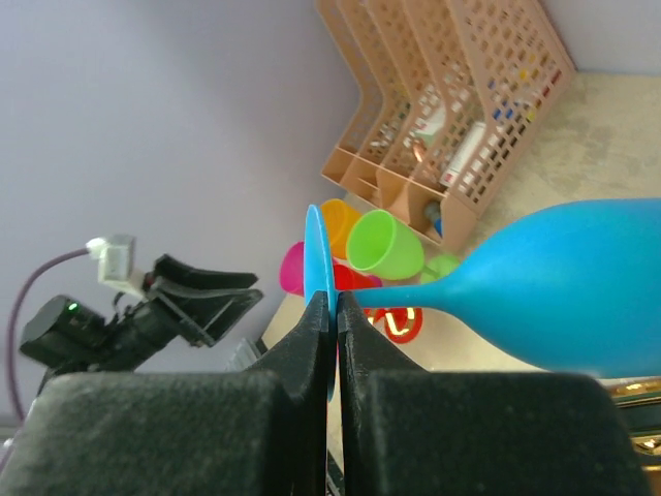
(1) Please compare the bowl located at (x=573, y=290) and pixel (x=414, y=323) and say which is nearer to the camera.
Solution: the bowl located at (x=573, y=290)
(2) How far away from the viewer does pixel (x=94, y=109) sit?
Solution: 63.4 centimetres
(3) Tell me how far into the scene pixel (x=19, y=371) sits, measured from the camera.
Solution: 72.5 centimetres
(4) How much distance separates the camera from pixel (x=637, y=62)?
Solution: 50.1 centimetres
(5) So how far away from us is pixel (x=53, y=72) in this picture?
Solution: 59.0 centimetres
